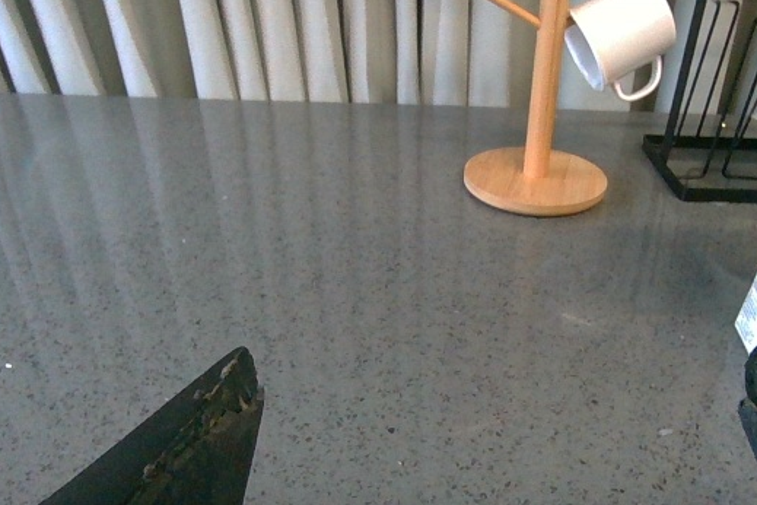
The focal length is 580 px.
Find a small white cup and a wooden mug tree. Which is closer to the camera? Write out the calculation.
Small white cup: at (622, 31), depth ~ 43.7 cm
Wooden mug tree: at (531, 180), depth ~ 50.9 cm
Depths: 43.7 < 50.9
Closer to the camera: small white cup
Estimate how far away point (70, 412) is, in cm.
28.1
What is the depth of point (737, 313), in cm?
37.3
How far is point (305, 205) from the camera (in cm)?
48.5
